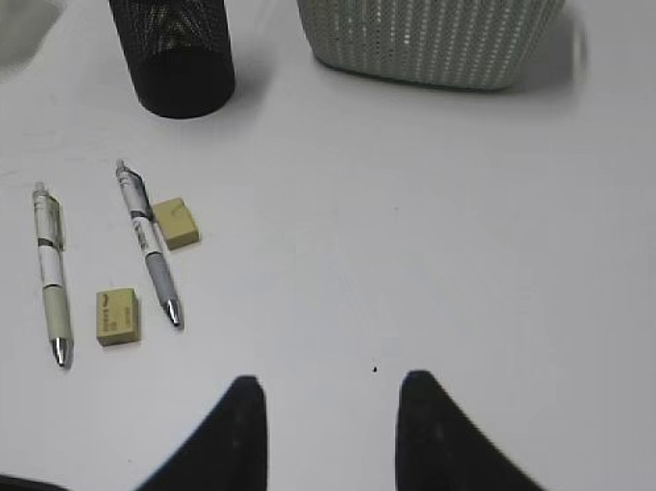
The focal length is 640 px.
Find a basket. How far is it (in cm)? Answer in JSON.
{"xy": [468, 45], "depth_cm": 46.0}
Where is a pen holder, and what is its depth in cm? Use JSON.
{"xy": [175, 40], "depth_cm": 43.1}
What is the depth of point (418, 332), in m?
0.373
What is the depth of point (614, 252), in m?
0.408
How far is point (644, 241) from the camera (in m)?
0.413
